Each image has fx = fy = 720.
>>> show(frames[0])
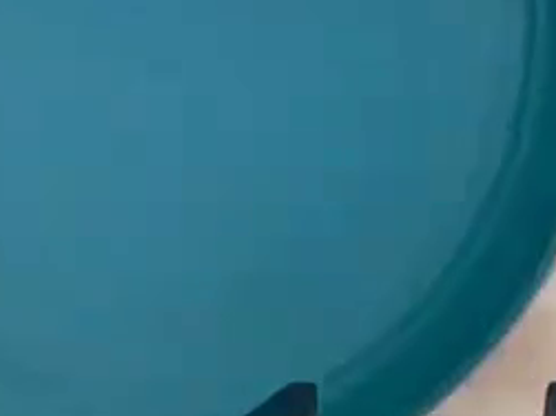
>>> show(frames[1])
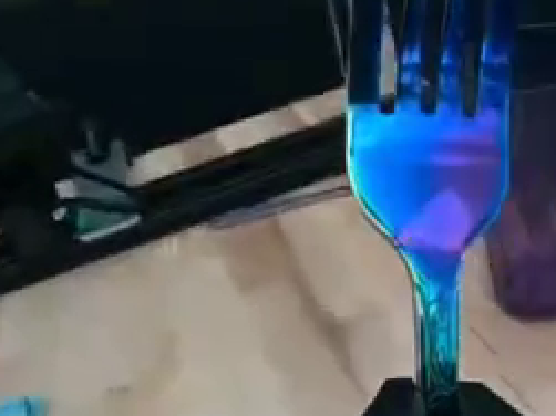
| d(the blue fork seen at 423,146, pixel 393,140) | 4 mm |
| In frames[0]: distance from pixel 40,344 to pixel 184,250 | 41 mm |
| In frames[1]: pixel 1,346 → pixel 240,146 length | 308 mm |
